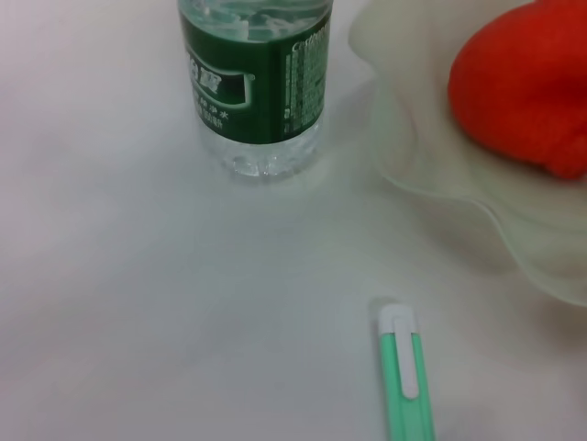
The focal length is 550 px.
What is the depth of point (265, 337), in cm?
22.1
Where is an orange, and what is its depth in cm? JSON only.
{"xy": [527, 87], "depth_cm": 23.9}
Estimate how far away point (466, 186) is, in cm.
26.4
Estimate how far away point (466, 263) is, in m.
0.24
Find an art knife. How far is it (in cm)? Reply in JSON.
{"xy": [404, 387], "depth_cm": 20.7}
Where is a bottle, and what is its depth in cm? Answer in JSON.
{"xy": [258, 83], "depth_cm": 21.2}
